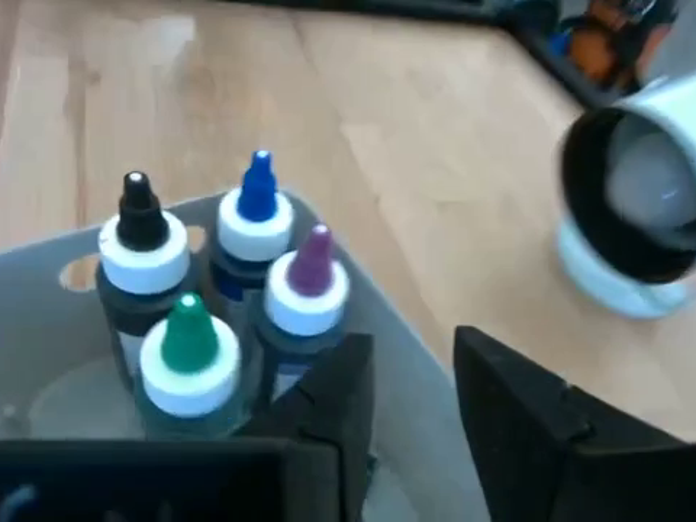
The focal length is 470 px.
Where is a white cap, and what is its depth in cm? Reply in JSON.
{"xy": [142, 273], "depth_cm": 15.1}
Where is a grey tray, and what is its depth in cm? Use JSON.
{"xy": [10, 334], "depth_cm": 17.5}
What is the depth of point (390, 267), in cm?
31.0
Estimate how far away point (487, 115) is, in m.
0.47
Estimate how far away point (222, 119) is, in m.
0.36
